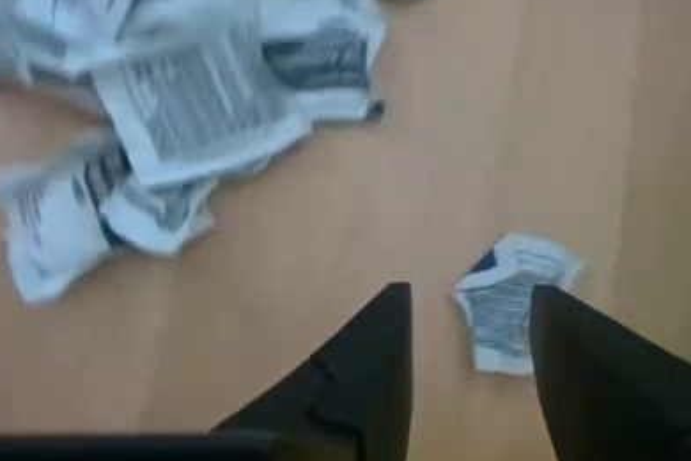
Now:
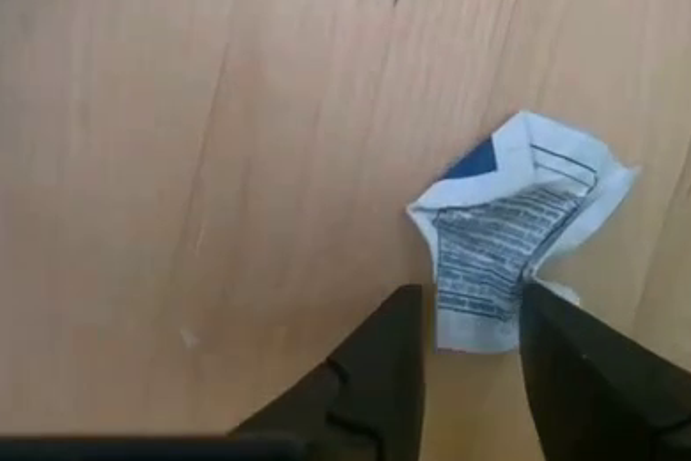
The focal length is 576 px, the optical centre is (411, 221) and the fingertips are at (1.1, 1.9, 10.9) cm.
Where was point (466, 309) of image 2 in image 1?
[492, 347]
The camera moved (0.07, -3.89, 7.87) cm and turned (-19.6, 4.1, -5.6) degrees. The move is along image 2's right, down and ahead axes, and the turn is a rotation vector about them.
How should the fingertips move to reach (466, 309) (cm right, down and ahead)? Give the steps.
In image 1: (492, 347)
Lens distortion: small
With the camera's turn undone = (492, 347) rotated by (19.6, -4.1, 5.6) degrees = (446, 153)
Shift in y = 153 - 309 = -156 px
Pixels from centre = 153 - 221 = -68 px
Depth = (focal length × move down - pixels from centre × move ahead) / shift = (576 × (-3.89) - (-68) × 7.87) / (-156) = (-2240.64 - (-535.16)) / (-156) = -1705.48 / (-156) = 10.9 cm
Right of the camera = (x - centre x) × depth / focal length = (466 - 411) × 10.9 / 576 = 1.0 cm
Down from the camera = (y - centre y) × depth / focal length = (309 - 221) × 10.9 / 576 = 1.7 cm
From the fingertips = (right, down, depth) - fingertips = (1.0, 1.7, 10.9) - (1.1, 1.9, 10.9) = (-0.1, -0.2, 0.0) cm
Would the fingertips close on that exact spot? yes
